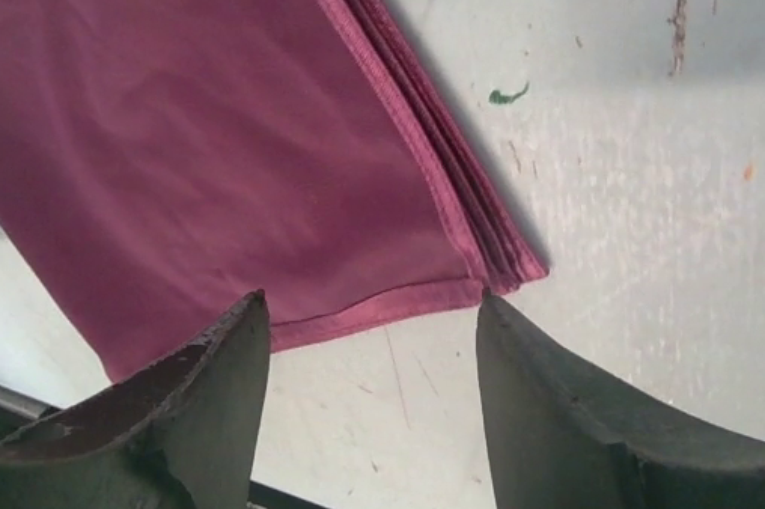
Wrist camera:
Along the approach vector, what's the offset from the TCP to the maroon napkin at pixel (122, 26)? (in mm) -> about 119 mm
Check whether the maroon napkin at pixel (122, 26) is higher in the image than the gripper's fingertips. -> yes
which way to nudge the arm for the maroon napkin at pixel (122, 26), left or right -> left
